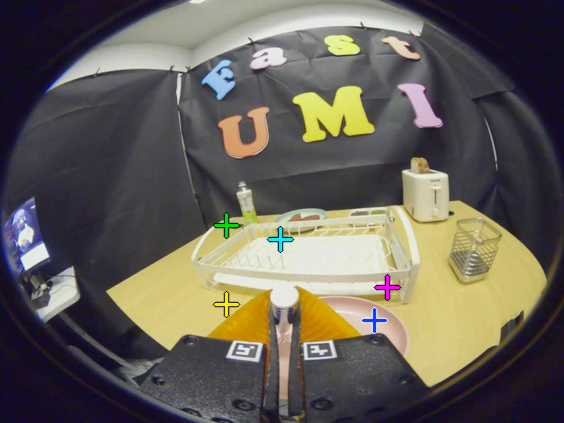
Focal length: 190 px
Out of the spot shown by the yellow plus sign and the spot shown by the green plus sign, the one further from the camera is the spot shown by the green plus sign.
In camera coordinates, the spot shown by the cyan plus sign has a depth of five hundred fifty-three millimetres.
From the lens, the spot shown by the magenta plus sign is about two hundred forty-eight millimetres away.
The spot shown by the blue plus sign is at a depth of one hundred ninety-five millimetres.
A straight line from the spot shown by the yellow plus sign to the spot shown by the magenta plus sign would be two hundred ninety millimetres long.
